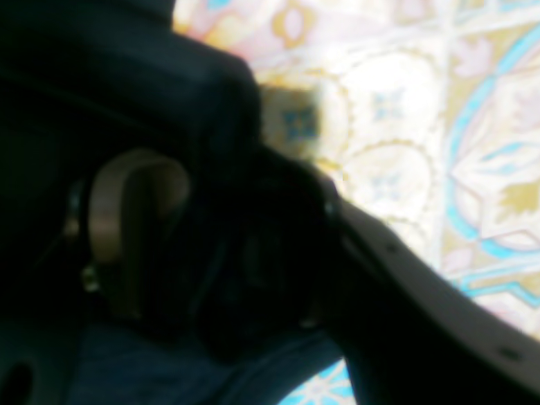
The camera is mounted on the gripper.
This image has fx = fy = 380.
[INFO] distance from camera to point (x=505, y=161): 14 cm.
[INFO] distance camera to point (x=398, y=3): 12 cm.
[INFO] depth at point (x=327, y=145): 13 cm.
